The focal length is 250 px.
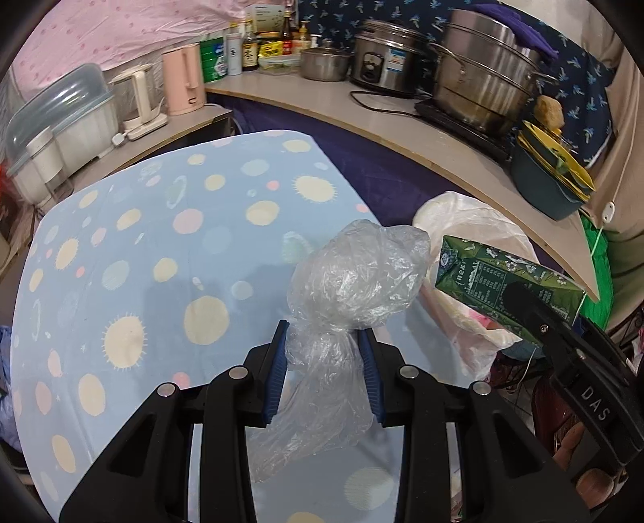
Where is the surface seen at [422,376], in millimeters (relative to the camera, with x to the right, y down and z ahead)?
(32, 38, 69)

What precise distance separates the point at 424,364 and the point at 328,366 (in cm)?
18.2

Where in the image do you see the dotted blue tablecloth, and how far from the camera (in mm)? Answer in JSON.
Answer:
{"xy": [161, 258], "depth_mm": 265}

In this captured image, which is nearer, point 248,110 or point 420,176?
point 420,176

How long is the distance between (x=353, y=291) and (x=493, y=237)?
1.299 ft

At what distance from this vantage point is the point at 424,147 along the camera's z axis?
0.44m

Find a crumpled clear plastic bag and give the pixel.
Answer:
(358, 278)

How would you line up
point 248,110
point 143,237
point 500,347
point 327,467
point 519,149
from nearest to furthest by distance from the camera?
point 327,467 < point 500,347 < point 143,237 < point 519,149 < point 248,110

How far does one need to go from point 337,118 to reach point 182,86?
1.737 feet

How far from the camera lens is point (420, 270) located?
112 mm

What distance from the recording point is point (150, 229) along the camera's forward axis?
11.28 inches

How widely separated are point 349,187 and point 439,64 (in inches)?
18.15

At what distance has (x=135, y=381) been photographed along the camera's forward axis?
176 millimetres

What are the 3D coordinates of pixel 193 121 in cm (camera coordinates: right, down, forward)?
(-38.0, -41.0, 57.3)

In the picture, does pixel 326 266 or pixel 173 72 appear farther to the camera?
pixel 173 72

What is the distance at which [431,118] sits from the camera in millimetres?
516

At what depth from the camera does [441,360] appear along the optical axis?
0.782 ft

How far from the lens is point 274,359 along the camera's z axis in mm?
84

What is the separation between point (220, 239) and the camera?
0.958 ft
